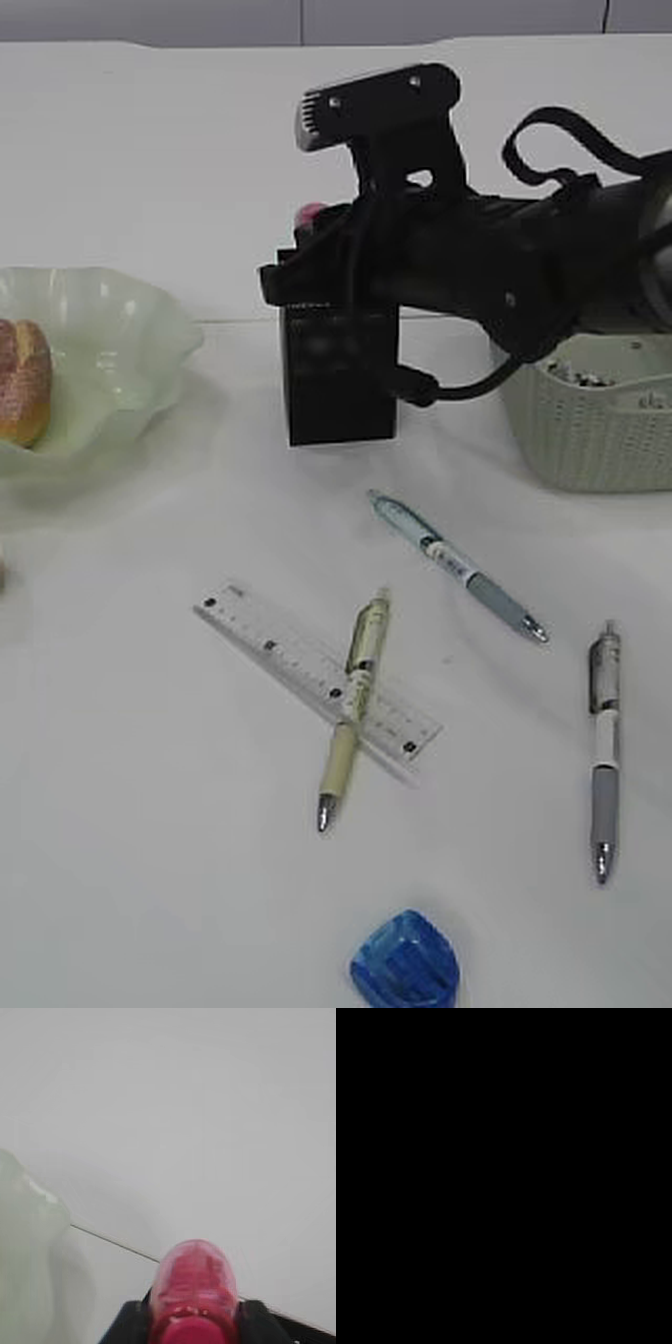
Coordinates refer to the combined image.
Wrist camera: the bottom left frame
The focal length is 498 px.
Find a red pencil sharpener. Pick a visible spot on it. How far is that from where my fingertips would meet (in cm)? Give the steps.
Where the fingertips would meet: pixel (189, 1315), depth ~ 12.1 cm
Red pencil sharpener: pixel (193, 1337), depth ~ 10.0 cm
Ahead = object depth - fingertip depth = 10.0 - 12.1 = -2.1 cm
Right of the fingertips ~ 0.1 cm
Down from the fingertips ~ 0.0 cm
Straight-line distance = sqrt(ahead**2 + right**2 + down**2) = sqrt((-2.1)**2 + 0.1**2 + 0.0**2) = 2.1 cm
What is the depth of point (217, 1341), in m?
0.100
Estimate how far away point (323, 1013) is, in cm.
61.2
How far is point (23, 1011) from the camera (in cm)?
59.6
